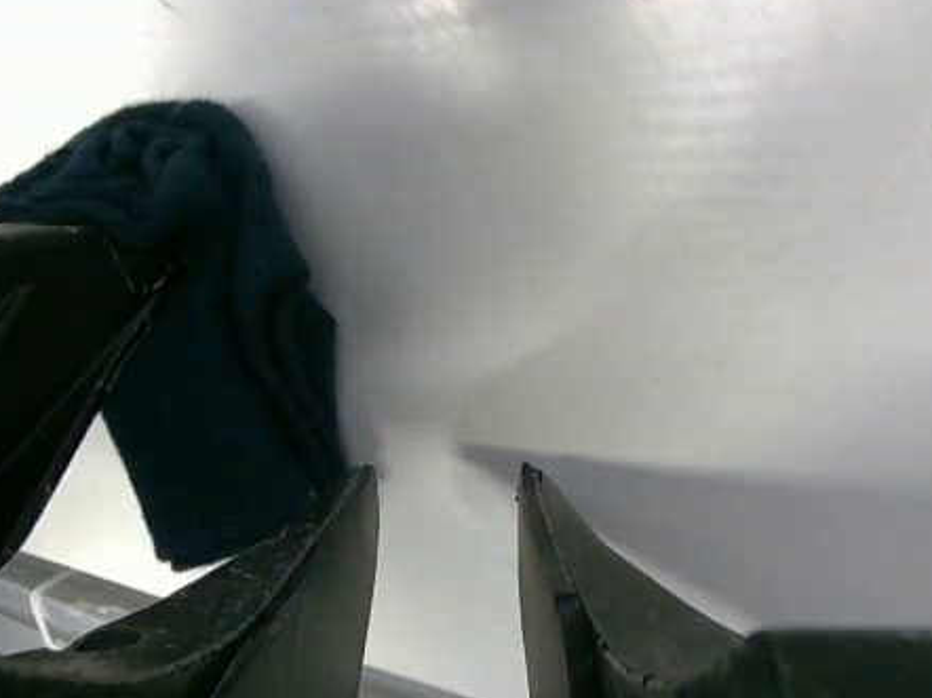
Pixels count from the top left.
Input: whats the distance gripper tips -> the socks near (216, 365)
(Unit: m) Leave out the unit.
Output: 0.056
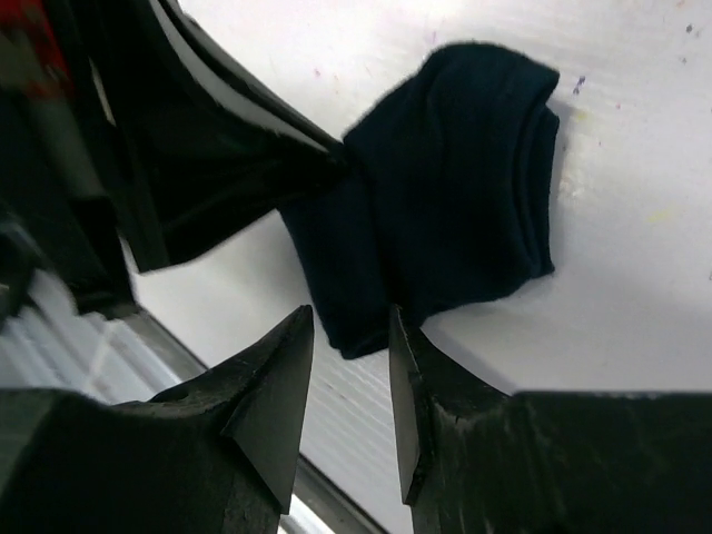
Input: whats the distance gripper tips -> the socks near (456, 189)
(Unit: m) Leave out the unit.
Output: 0.060
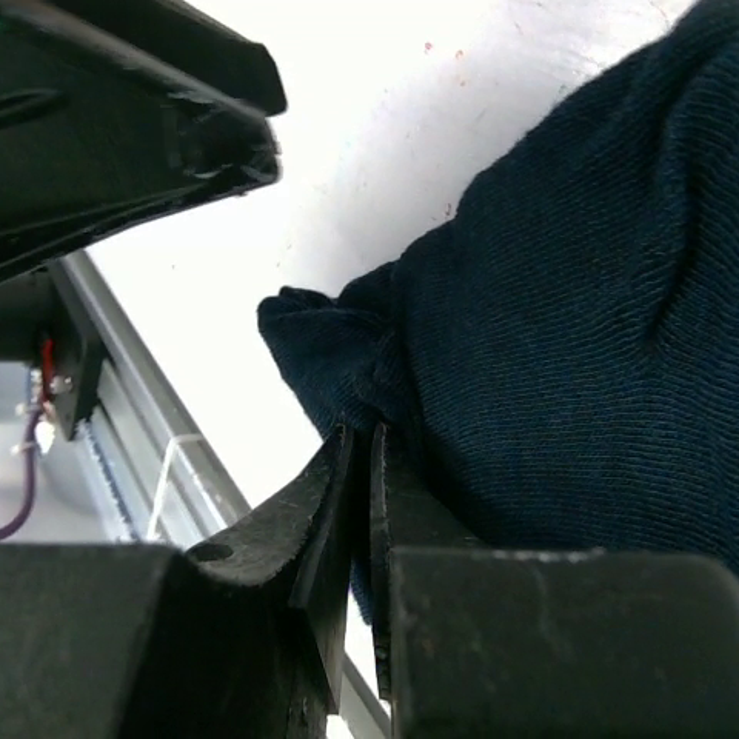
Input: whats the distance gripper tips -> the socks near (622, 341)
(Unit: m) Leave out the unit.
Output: 0.072
